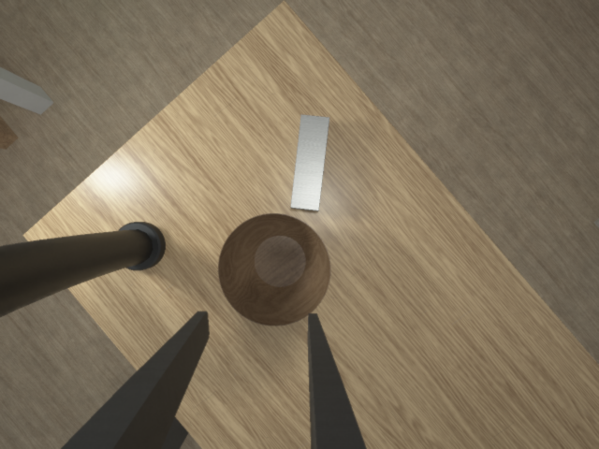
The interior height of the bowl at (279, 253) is 0.083 m.
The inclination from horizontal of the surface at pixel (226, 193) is 0 deg.
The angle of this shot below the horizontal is 88 deg.
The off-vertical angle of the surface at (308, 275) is 41 deg.
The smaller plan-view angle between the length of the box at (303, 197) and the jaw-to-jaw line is 85 deg.
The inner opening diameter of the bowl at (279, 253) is 0.171 m.
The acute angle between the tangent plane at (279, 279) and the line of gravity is 90 deg.
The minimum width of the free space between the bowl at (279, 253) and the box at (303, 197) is 0.020 m.
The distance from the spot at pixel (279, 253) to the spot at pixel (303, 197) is 0.115 m.
